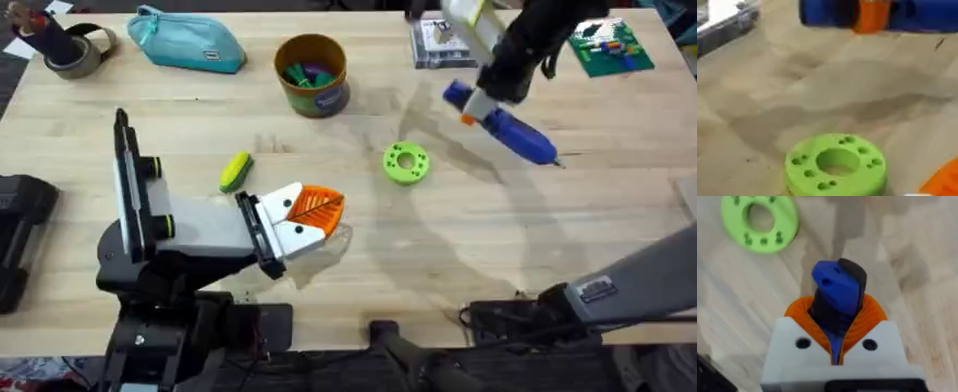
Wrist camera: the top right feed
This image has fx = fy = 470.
Input: How distant is the surface at column 911, row 114 from the green disc located at column 837, row 171? A rough figure will do. Tell me briefly.
Output: Best guess: 151 millimeters.
Input: Find the depth of the surface at column 911, row 114. A rough figure will do. Tell me briefly.
Output: About 575 millimeters from the camera.
Input: Based on this photo, what's the distance between the surface at column 861, row 150 and the surface at column 894, row 179? A rough figure will do. Tell me briefly.
Output: Looks like 44 millimeters.
Input: 300 millimeters — is the green disc located at column 837, row 171 closer than that to the camera? Yes or no?
Output: no
Input: 900 millimeters: is the surface at column 942, row 74 farther than that from the camera? Yes or no?
Output: no
Input: The surface at column 786, row 86 is how far from the surface at column 877, row 172? A rough figure will do. Answer in a sentence.
Output: My estimate is 214 millimeters.
